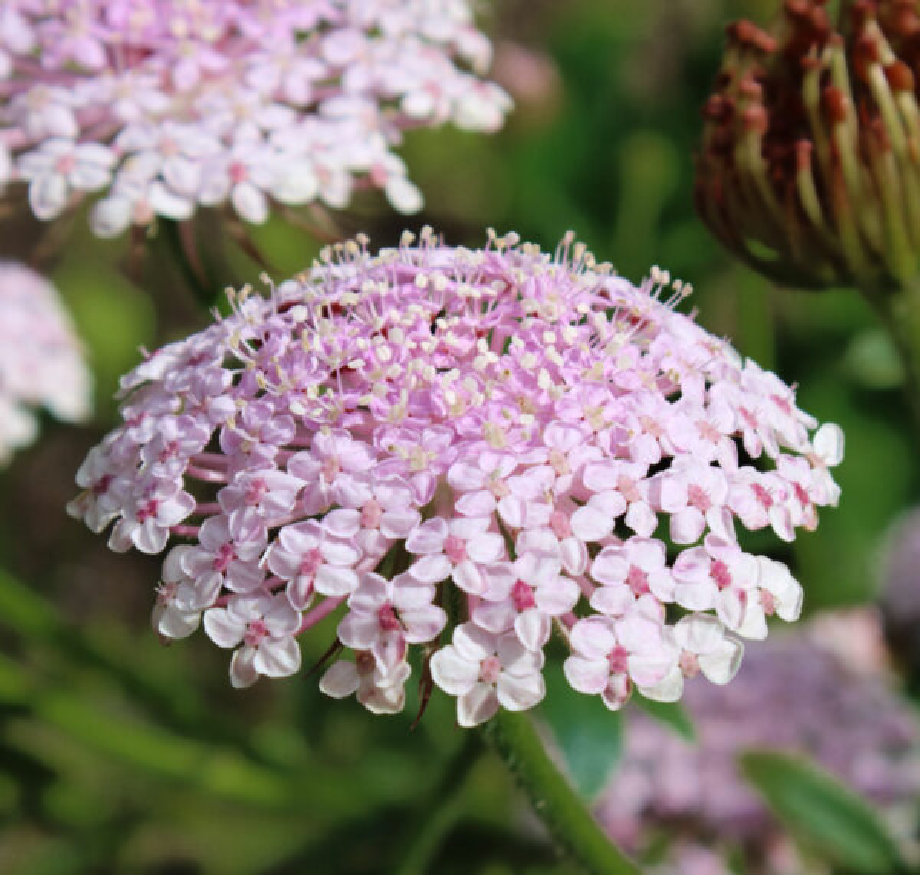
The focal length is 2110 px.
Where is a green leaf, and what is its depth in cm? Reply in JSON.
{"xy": [581, 733], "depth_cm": 15.5}
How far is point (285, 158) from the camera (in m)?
0.163
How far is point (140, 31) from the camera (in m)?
0.170
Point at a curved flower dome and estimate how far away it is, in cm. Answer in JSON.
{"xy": [463, 475], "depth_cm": 12.9}
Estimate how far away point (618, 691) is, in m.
0.128
